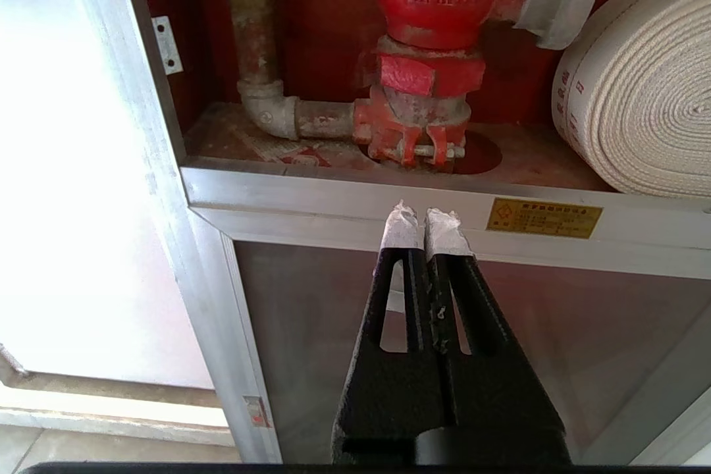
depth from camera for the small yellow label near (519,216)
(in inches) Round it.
Approx. 15 in
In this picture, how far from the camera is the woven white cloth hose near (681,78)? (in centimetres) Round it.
Approx. 34 cm
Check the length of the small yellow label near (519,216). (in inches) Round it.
Approx. 4 in
